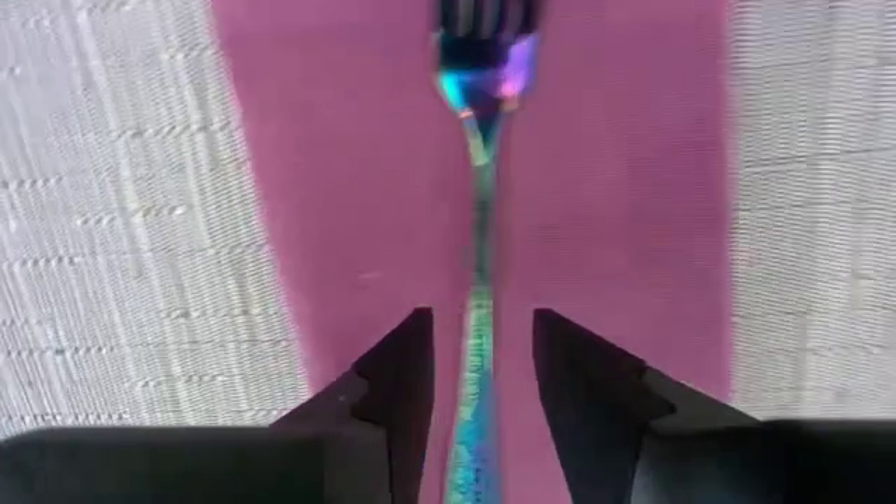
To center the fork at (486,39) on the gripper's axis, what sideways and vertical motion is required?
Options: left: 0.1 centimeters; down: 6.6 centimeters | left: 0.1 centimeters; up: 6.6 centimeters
left: 0.1 centimeters; up: 6.6 centimeters
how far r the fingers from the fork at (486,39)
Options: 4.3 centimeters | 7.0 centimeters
7.0 centimeters
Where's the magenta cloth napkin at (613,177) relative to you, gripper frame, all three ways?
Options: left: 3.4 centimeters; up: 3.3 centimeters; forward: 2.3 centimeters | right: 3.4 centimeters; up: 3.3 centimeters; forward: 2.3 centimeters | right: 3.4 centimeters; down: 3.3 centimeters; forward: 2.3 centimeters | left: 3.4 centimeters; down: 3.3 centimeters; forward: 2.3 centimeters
right: 3.4 centimeters; up: 3.3 centimeters; forward: 2.3 centimeters
